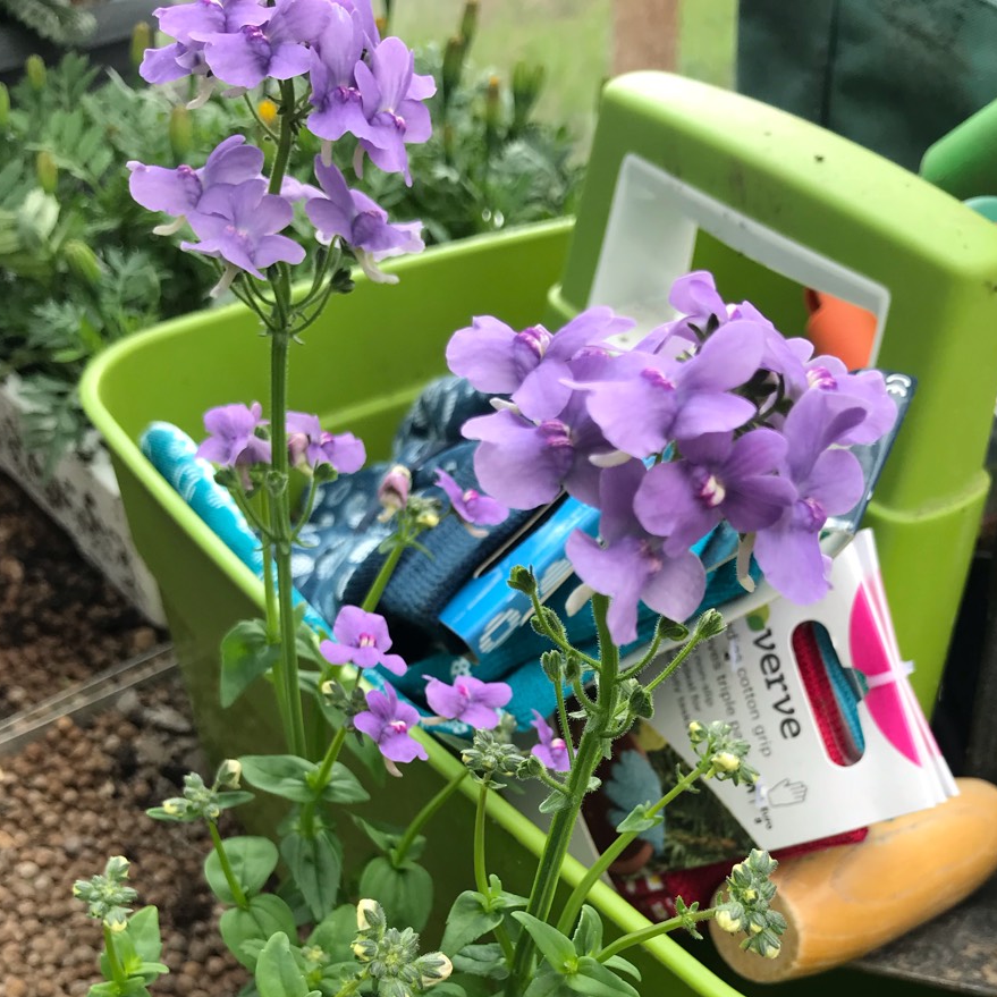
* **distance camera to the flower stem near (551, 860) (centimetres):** 46.0
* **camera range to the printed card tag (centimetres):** 59.8
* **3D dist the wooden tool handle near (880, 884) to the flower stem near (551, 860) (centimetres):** 17.8
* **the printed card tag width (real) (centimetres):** 7.6
